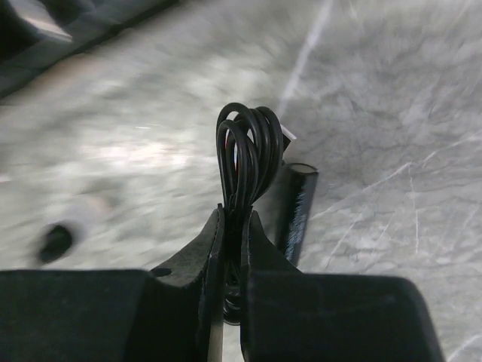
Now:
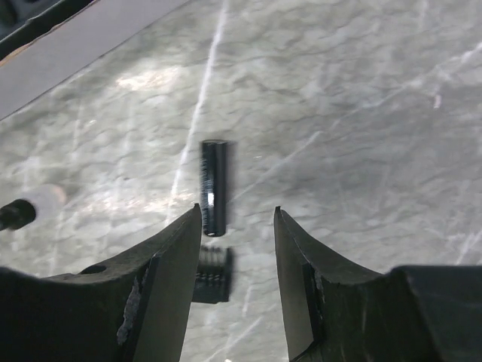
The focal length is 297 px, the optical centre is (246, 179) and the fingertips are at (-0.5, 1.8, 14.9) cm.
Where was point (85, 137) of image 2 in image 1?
[133, 146]
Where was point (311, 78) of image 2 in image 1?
[416, 101]
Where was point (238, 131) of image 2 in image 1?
[316, 154]
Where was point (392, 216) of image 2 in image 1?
[465, 256]
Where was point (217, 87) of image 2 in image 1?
[301, 101]
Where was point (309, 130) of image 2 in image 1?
[398, 160]
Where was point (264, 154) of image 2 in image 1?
[341, 182]
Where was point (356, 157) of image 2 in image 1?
[444, 193]
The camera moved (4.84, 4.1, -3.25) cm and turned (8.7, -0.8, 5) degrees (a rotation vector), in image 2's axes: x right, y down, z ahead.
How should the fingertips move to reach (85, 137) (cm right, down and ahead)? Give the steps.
Same point in image 1: (133, 146)
Lens distortion: small
With the camera's turn undone = (133, 146) rotated by (-8.7, 0.8, -5) degrees = (138, 201)
Shift in y = 201 - 137 = 64 px
Pixels from centre = 201 - 179 = 22 px
Depth = (focal length × move down - pixels from centre × move ahead) / shift = (297 × 4.1 - 22 × (-3.25)) / 64 = (1217.7 - (-71.5)) / 64 = 1289.2 / 64 = 20.1 cm
Right of the camera ≈ -11.0 cm
Down from the camera ≈ -2.9 cm
Offset = (right, down, depth) - fingertips = (-11.0, -2.9, 20.1) - (-0.5, 1.8, 14.9) = (-10.5, -4.7, 5.2) cm
Between the fingers? no
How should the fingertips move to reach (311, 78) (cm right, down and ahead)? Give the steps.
Same point in image 1: (416, 101)
Lens distortion: small
With the camera's turn undone = (416, 101) rotated by (-8.7, 0.8, -5) degrees = (411, 133)
Shift in x = 411 - 311 = 100 px
Pixels from centre = 411 - 246 = 165 px
Depth = (focal length × move right - pixels from centre × move ahead) / shift = (297 × 4.84 - 165 × (-3.25)) / 100 = (1437.48 - (-536.25)) / 100 = 1973.73 / 100 = 19.7 cm
Right of the camera = (x - centre x) × depth / focal length = (311 - 246) × 19.7 / 297 = 4.3 cm
Down from the camera = (y - centre y) × depth / focal length = (78 - 179) × 19.7 / 297 = -6.7 cm
Offset = (right, down, depth) - fingertips = (4.3, -6.7, 19.7) - (-0.5, 1.8, 14.9) = (4.8, -8.5, 4.8) cm
Between the fingers? no
